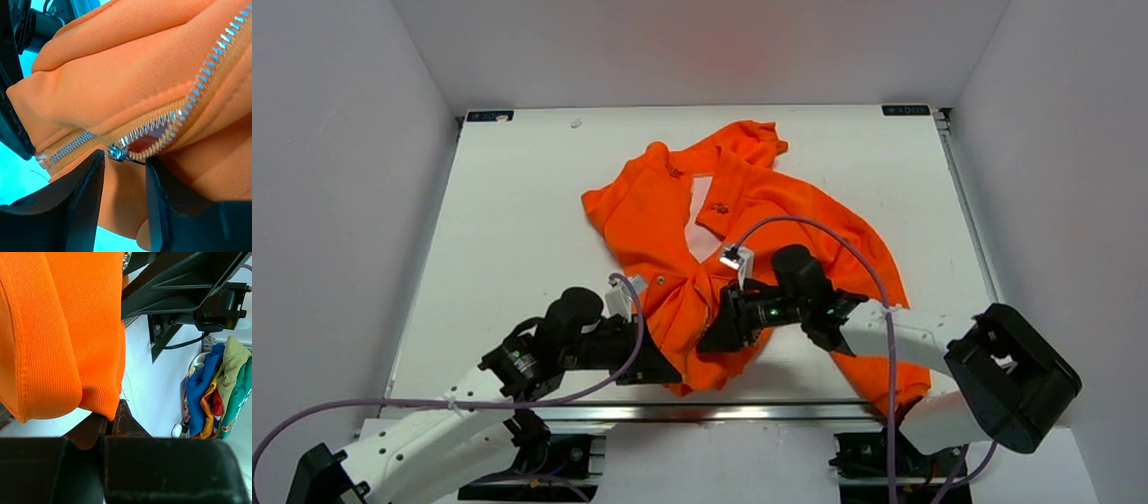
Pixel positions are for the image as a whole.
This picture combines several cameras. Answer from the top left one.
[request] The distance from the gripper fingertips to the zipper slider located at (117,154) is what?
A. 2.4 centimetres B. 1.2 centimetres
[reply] A
